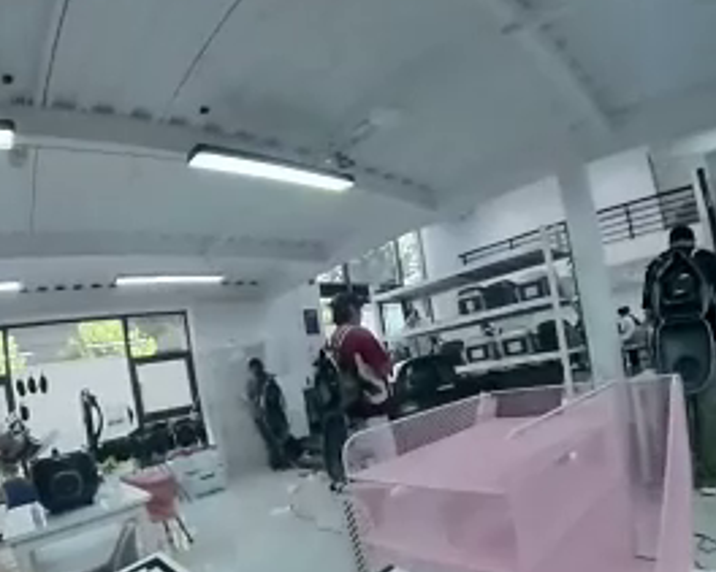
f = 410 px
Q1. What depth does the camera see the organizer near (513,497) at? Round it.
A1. 0.3m.

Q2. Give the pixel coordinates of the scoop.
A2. There isn't a scoop in this view.

